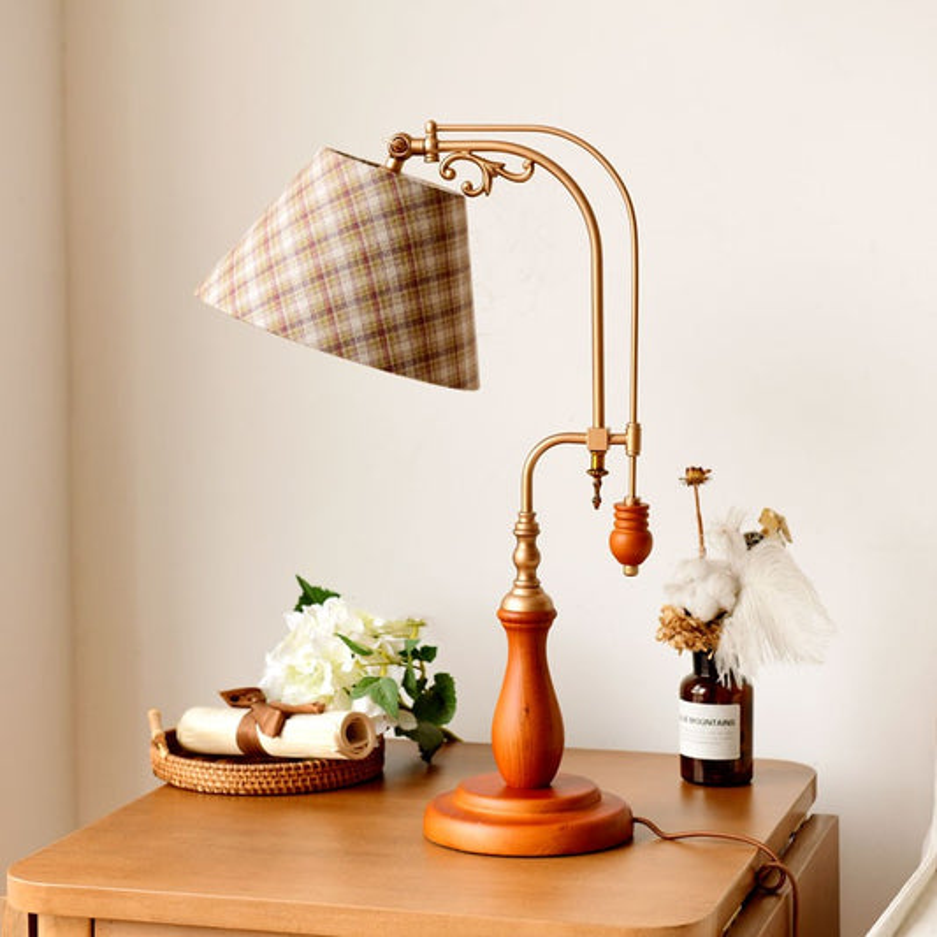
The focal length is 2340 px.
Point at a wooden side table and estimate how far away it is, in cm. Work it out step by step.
Location: (419, 876)
Edge pixels: (11, 876), (834, 848)
Span in pixels = sqrt((834 - 11)^2 + (876 - 848)^2) = 823 px
Real span ≈ 64.8 cm
Distance from the camera = focal length * real span / span in pixels = 2340 * 64.8 / 823 = 184.2 cm
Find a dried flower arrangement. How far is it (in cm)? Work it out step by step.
Location: (742, 596)
Edge pixels: (681, 479), (781, 660)
Span in pixels = sqrt((781 - 681)^2 + (660 - 479)^2) = 207 px
Real span ≈ 18.0 cm
Distance from the camera = focal length * real span / span in pixels = 2340 * 18.0 / 207 = 203.5 cm
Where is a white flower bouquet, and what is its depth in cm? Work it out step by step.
Location: (361, 668)
Edge pixels: (287, 628), (454, 714)
Span in pixels = sqrt((454 - 287)^2 + (714 - 628)^2) = 188 px
Real span ≈ 17.3 cm
Distance from the camera = focal length * real span / span in pixels = 2340 * 17.3 / 188 = 215.3 cm
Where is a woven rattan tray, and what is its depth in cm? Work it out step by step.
Location: (257, 770)
Edge pixels: (152, 765), (377, 776)
Span in pixels = sqrt((377 - 152)^2 + (776 - 765)^2) = 225 px
Real span ≈ 19.9 cm
Distance from the camera = focal length * real span / span in pixels = 2340 * 19.9 / 225 = 207.0 cm
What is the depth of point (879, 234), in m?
2.212
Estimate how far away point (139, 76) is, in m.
2.454
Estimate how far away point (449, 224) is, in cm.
187.5
